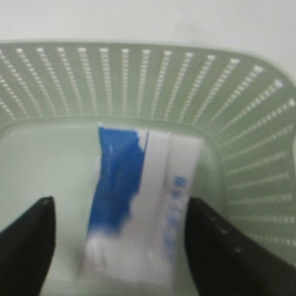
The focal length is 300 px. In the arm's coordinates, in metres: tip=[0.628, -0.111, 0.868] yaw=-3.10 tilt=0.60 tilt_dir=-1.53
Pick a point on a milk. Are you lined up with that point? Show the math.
Milk: pixel (144, 197)
Spot straight below the gripper: (117, 218)
Offset right in the image ≈ 0.020 m
Offset up in the image ≈ 0.015 m
Image right, in the arm's axes = (cos(yaw), sin(yaw)) = (cos(-3.10), sin(-3.10)) = (-0.999, -0.042)
Image up, in the arm's axes = (-sin(yaw), cos(yaw)) = (0.042, -0.999)
Move = offset right × image right + offset up × image up = 0.020 × (-0.999, -0.042) + 0.015 × (0.042, -0.999) = (-0.019, -0.016) m
Goal = tip + move = (0.628, -0.111) + (-0.019, -0.016) = (0.609, -0.127) m
Distance to move = √((-0.019)² + (-0.016)²) = 0.025 m
Lined up (within 0.02 m)? 0.025 ≥ 0.02, so no
